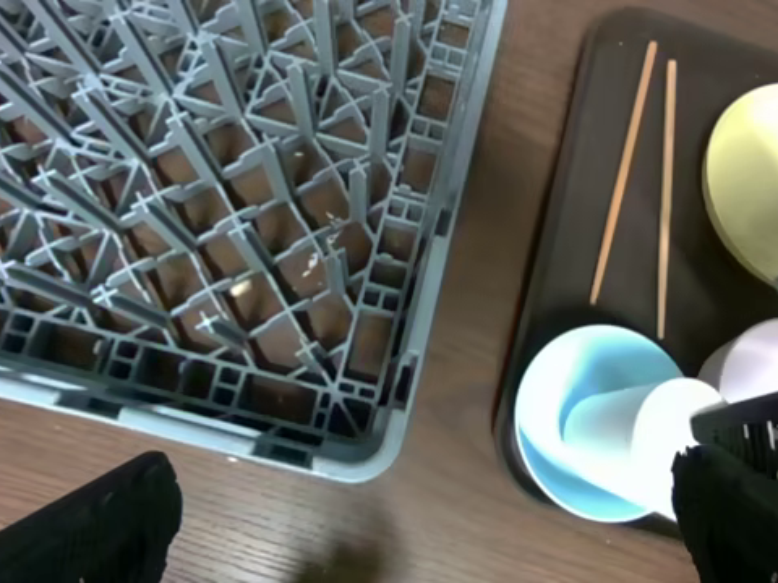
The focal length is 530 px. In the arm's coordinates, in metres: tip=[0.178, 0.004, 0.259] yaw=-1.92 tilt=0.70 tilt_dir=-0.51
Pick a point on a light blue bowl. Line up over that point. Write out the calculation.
Light blue bowl: at (602, 358)
Going straight down, the gripper lands at: (372, 439)
Offset right in the picture ≈ 0.151 m
Offset up in the picture ≈ 0.048 m
Picture right, in the arm's axes = (cos(yaw), sin(yaw)) = (cos(-1.92), sin(-1.92)) = (-0.342, -0.940)
Picture up, in the arm's axes = (-sin(yaw), cos(yaw)) = (0.940, -0.342)
Move = offset right × picture right + offset up × picture up = 0.151 × (-0.342, -0.940) + 0.048 × (0.940, -0.342) = (-0.007, -0.158) m
Goal = tip + move = (0.178, 0.004) + (-0.007, -0.158) = (0.171, -0.154) m
Distance to move = √((-0.007)² + (-0.158)²) = 0.158 m
Lined up to begin with (within 0.02 m)? 0.158 ≥ 0.02, so no
